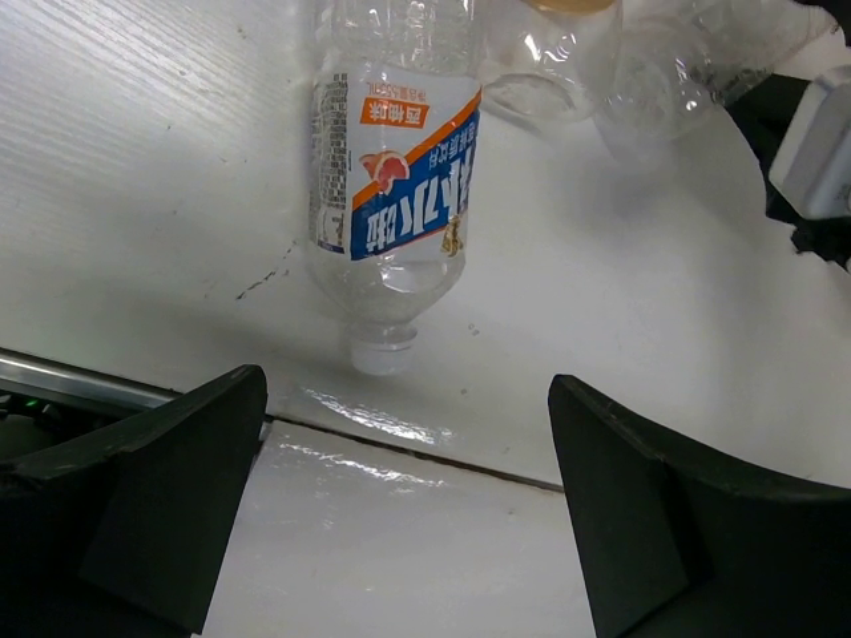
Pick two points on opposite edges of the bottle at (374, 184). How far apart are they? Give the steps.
True size: about 6.4 cm
Edge pixels: (313, 182), (468, 189)
Size in pixels = sqrt((468 - 313)^2 + (189 - 182)^2) = 155 px
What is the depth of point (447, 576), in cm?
36.5
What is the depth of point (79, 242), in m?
0.215
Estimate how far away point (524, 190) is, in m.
0.298
